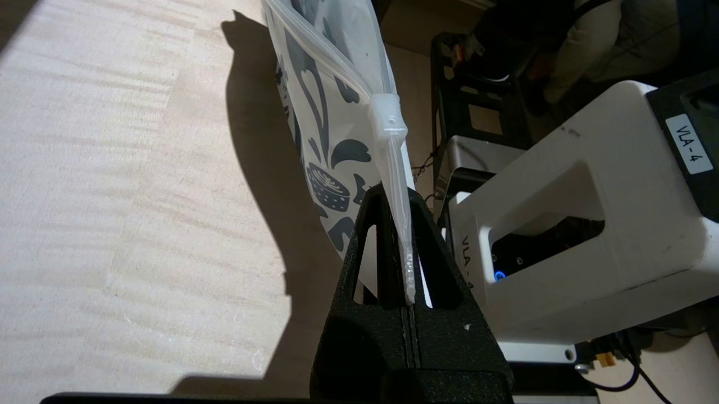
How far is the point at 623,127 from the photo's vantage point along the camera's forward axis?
0.812 ft

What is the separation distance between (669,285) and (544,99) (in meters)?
1.451

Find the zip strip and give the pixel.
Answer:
(402, 235)

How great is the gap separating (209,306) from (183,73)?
0.142 meters

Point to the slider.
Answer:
[386, 114]

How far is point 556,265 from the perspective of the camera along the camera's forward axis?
11.36 inches

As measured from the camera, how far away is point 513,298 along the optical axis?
0.331 m

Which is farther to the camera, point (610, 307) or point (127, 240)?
point (610, 307)

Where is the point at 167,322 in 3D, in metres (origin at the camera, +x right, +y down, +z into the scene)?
(-0.086, 0.052, 0.162)

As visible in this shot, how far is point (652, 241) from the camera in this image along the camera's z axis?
0.721 feet

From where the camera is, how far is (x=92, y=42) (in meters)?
0.208

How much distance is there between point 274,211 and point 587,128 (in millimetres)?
240

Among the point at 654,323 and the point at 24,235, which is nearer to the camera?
the point at 24,235

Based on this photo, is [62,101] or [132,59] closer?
[62,101]

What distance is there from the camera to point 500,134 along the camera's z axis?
0.531 m

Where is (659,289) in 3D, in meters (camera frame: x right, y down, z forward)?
(0.189, 0.053, 0.230)

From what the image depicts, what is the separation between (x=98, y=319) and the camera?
154mm

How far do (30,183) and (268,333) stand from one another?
0.129m

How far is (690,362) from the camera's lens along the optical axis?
1338 millimetres
